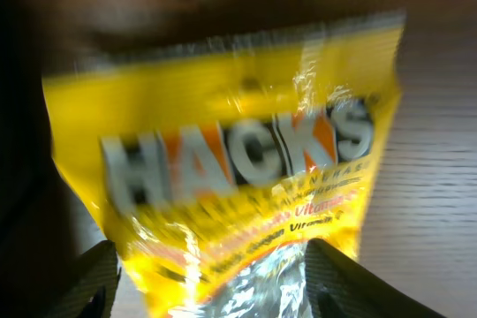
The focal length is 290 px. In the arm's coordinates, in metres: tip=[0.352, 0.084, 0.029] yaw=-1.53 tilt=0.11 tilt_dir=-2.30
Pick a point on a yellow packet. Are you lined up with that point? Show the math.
Yellow packet: at (219, 142)
Where the gripper would land: (207, 262)
Error right in the picture: about 0.005 m
Error up in the picture: about 0.039 m
Picture right, in the arm's axes = (cos(yaw), sin(yaw)) = (cos(-1.53), sin(-1.53)) = (0.041, -0.999)
Picture up, in the arm's axes = (-sin(yaw), cos(yaw)) = (0.999, 0.041)
Move = error right * picture right + error up * picture up = 0.005 * (0.041, -0.999) + 0.039 * (0.999, 0.041) = (0.039, -0.003) m
Goal = tip + move = (0.352, 0.084) + (0.039, -0.003) = (0.391, 0.081) m
Length of the move = sqrt(0.039^2 + (-0.003)^2) = 0.039 m
Lined up (within 0.02 m)? 0.039 >= 0.02, so no
